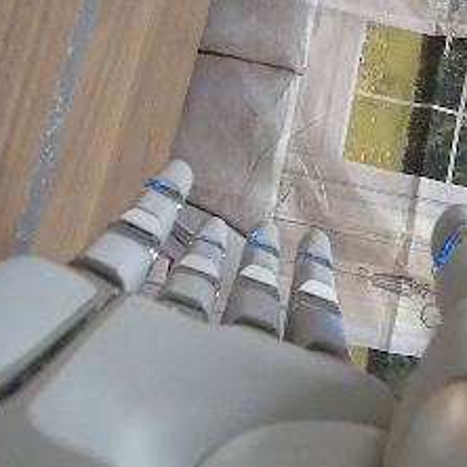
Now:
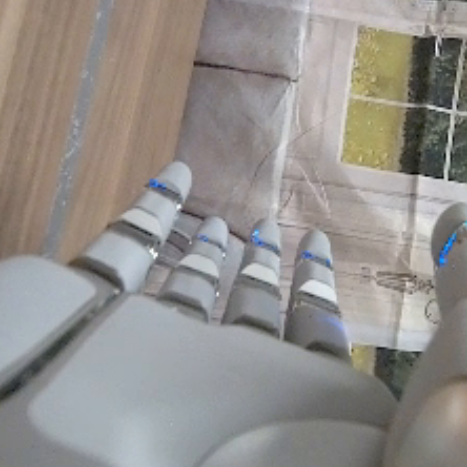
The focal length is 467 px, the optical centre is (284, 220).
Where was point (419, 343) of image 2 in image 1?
[413, 347]
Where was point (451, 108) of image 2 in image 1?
[458, 110]
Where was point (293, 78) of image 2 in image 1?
[298, 71]
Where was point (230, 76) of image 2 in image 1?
[234, 66]
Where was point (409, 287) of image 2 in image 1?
[405, 289]
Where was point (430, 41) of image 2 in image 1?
[440, 39]
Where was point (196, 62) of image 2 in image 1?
[200, 49]
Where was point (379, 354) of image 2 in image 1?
[372, 356]
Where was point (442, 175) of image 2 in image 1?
[446, 178]
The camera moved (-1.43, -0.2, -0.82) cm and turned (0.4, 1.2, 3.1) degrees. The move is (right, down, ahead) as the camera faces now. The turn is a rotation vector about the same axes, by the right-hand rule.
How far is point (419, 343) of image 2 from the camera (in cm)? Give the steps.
In image 1: (413, 347)
Lens distortion: small, but non-square pixels can throw off triangulation
Depth: about 55.2 cm
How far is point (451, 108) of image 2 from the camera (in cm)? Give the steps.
In image 1: (458, 110)
Lens distortion: small, but non-square pixels can throw off triangulation
Depth: about 54.8 cm
